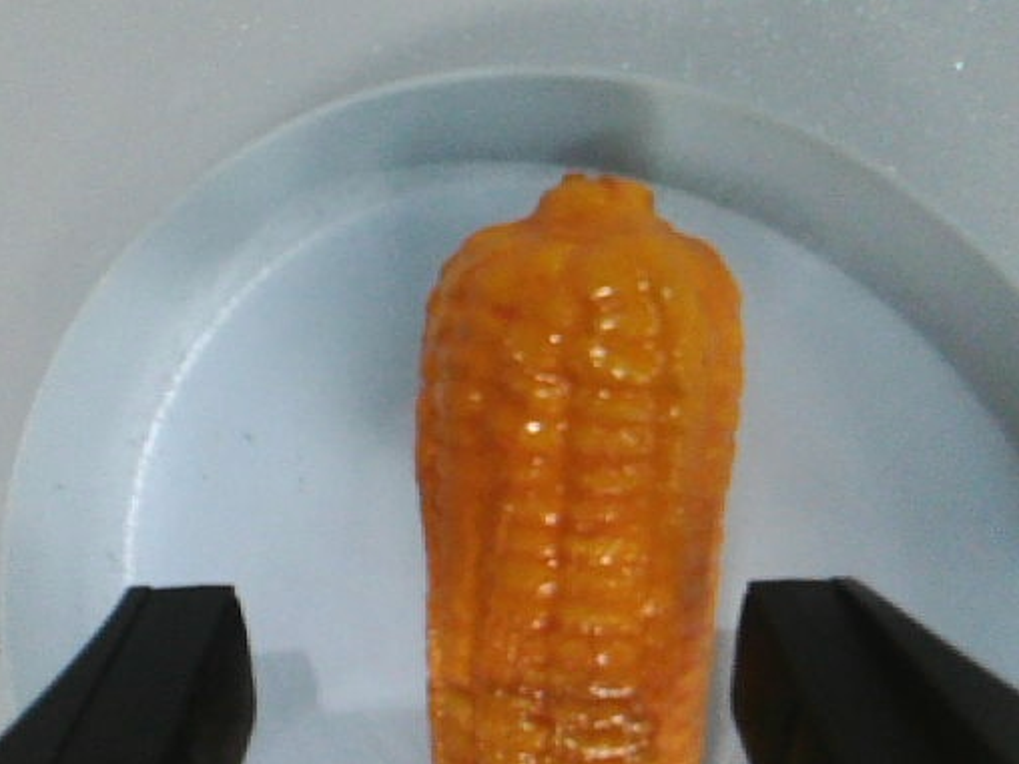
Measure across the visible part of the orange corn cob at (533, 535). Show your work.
True span: about 4.0 cm
Endpoints: (426, 535), (721, 535)
Span in pixels = 721 - 426 = 295 px
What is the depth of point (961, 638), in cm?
15.4
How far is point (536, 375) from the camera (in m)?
0.120
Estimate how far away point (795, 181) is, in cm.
15.0
